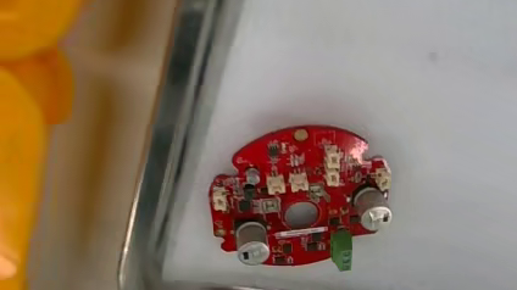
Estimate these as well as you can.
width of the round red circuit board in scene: 8.8cm
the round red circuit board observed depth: 24.1cm
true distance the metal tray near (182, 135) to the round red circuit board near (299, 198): 6.7cm
